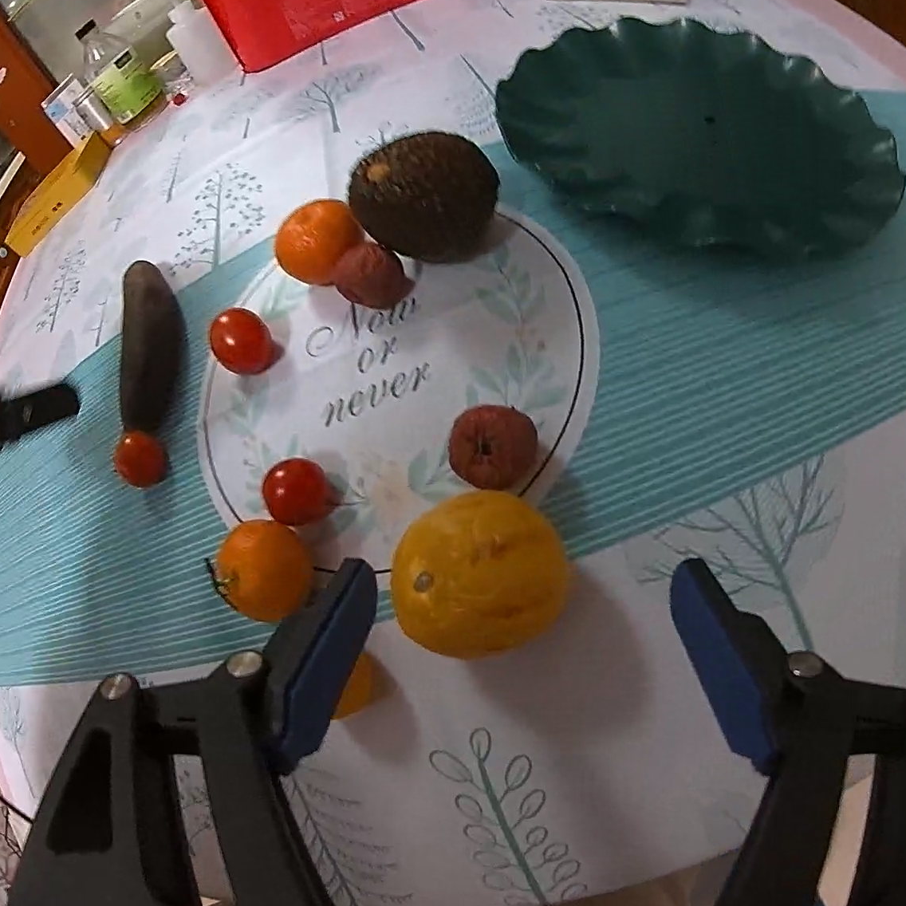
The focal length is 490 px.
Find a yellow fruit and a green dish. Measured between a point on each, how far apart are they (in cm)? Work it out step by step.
Yellow fruit: at (479, 568), depth ≈ 12.4 cm
Green dish: at (705, 135), depth ≈ 22.3 cm
Gap in the image plane ≈ 23.2 cm
Depth gap = 22.3 − 12.4 = 9.9 cm
Distance = √(gap in the image plane² + depth gap²) = √(23.2² + 9.9²) = 25.2 cm
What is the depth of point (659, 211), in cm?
19.5
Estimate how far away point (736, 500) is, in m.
0.167
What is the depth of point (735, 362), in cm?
18.5
